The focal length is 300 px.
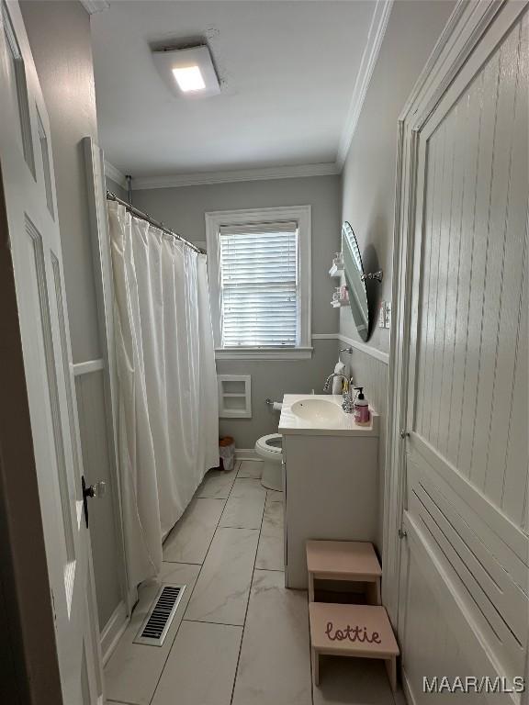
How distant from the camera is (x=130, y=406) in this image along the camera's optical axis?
1.42 metres

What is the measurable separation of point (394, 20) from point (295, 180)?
1523mm

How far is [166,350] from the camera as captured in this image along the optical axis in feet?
6.44

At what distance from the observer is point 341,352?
8.57ft

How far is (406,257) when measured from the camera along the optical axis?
1.08 metres

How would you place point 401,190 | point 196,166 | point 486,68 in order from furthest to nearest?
point 196,166, point 401,190, point 486,68

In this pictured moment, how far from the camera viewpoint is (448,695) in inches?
32.5

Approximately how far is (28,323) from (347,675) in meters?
1.67

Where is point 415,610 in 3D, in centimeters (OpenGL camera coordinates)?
(52, -89, -105)

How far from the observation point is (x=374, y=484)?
1.50 metres

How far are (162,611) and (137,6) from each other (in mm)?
2699

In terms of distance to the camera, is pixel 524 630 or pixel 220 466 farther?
pixel 220 466

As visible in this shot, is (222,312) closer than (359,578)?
No

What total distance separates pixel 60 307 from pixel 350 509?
4.98ft

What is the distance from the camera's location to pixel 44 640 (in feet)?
1.24

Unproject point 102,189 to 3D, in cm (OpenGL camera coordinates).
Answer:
(-69, 69, -130)

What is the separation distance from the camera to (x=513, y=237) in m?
0.57

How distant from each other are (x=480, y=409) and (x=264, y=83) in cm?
199

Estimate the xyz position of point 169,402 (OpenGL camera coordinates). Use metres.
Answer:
(-0.62, -0.33, -2.00)

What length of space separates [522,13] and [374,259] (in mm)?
1045

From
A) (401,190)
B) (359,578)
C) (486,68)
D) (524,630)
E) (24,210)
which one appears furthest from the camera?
(359,578)

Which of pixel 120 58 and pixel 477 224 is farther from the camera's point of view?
pixel 120 58

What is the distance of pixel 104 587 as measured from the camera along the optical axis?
1302mm
